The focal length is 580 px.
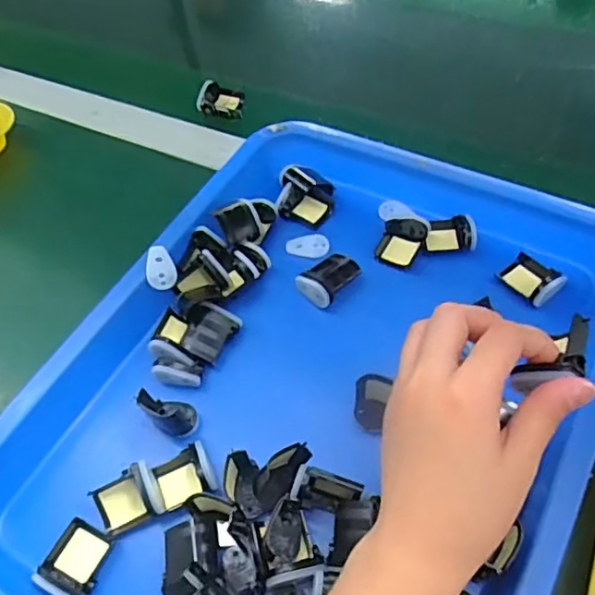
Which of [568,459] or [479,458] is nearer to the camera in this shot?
[479,458]

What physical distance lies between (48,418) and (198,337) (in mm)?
118

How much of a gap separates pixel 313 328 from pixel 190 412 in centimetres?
11.1

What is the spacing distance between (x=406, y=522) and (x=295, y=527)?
0.422ft

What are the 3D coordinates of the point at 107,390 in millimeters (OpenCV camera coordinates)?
(-143, 70, 436)

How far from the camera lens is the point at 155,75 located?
3.879 feet

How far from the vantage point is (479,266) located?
0.46 m

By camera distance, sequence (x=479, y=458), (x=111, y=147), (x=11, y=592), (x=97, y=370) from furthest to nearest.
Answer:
(x=111, y=147)
(x=97, y=370)
(x=11, y=592)
(x=479, y=458)

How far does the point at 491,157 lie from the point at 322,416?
1.049 ft

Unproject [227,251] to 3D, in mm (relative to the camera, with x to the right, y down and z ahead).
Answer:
(-58, -38, 482)

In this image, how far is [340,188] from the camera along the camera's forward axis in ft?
1.70

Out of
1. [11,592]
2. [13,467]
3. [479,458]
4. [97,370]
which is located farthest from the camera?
[97,370]

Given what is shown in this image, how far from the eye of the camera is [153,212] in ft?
1.92

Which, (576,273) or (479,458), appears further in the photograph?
(576,273)

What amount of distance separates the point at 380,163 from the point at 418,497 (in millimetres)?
327

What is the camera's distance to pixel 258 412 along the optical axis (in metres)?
0.42

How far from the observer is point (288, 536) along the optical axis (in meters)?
0.35

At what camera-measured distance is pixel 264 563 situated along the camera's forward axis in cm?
34.5

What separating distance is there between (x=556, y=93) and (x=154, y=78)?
0.84 m

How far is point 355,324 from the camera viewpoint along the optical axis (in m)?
0.44

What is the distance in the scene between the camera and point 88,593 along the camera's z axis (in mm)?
348

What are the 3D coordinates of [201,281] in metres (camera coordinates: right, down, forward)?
(-0.076, -0.013, 0.464)

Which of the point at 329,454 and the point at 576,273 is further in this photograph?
the point at 576,273
